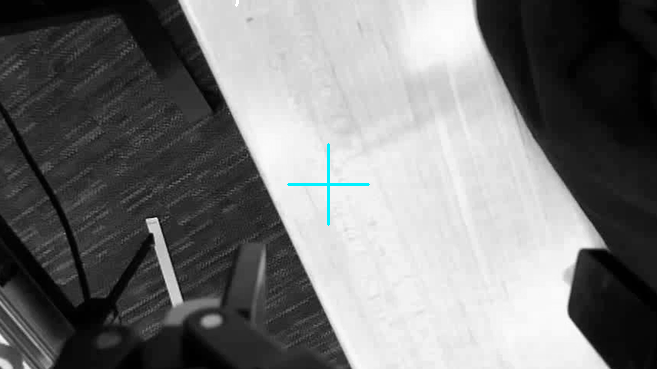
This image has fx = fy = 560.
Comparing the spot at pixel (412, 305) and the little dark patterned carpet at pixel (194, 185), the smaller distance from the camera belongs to the spot at pixel (412, 305).
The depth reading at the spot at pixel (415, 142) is 0.269 metres.
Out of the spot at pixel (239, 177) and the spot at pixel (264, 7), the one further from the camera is the spot at pixel (239, 177).
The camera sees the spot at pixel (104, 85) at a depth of 1.240 metres.
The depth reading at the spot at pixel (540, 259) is 0.290 metres.
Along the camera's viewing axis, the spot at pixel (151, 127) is 1.274 metres out.
